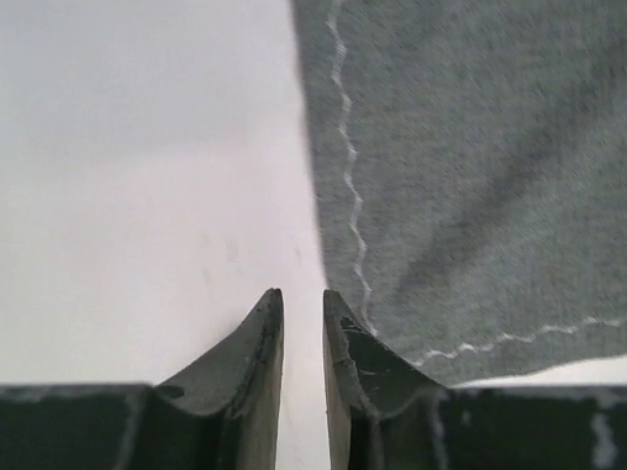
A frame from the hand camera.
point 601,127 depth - 8.7 inches
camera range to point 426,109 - 8.8 inches
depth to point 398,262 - 9.5 inches
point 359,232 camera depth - 9.4 inches
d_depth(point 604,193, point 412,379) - 5.8 inches
